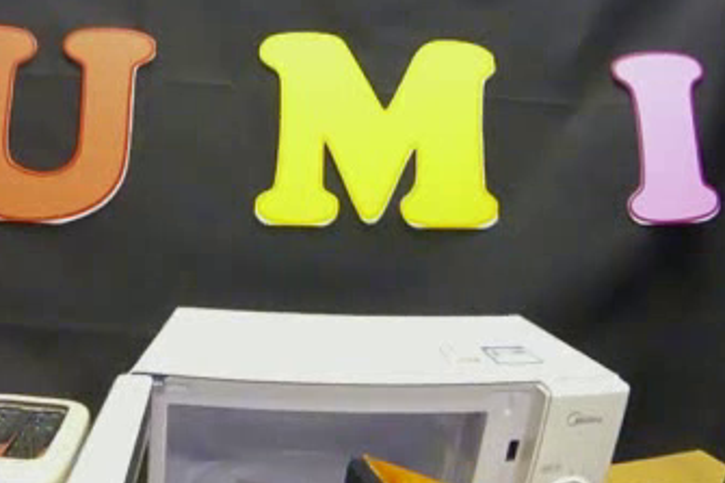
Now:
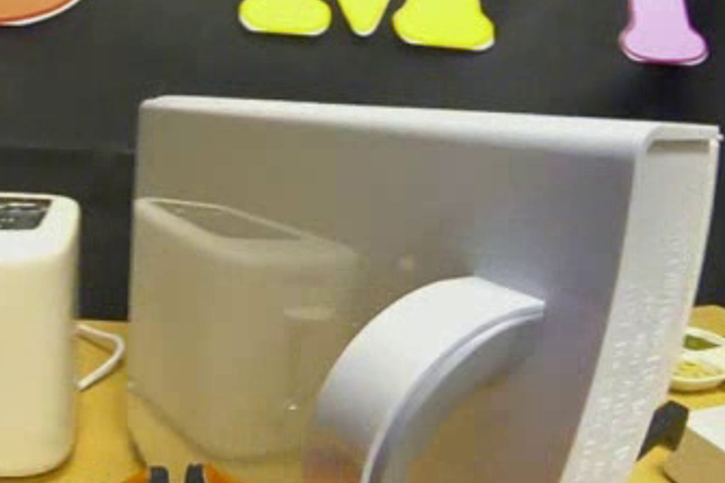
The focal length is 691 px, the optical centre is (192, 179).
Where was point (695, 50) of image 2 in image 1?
[707, 207]
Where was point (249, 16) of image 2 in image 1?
[264, 211]
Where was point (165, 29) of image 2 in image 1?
[189, 223]
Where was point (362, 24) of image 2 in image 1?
[370, 213]
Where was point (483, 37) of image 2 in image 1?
[488, 216]
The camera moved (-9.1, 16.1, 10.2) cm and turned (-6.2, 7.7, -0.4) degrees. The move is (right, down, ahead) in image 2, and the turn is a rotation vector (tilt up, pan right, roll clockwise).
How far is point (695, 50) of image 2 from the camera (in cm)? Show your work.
Same point in image 1: (707, 207)
Lens distortion: too large to triangulate
Estimated depth ≈ 81.5 cm
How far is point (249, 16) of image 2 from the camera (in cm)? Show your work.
Same point in image 1: (264, 211)
Lens distortion: too large to triangulate
Estimated depth ≈ 79.3 cm
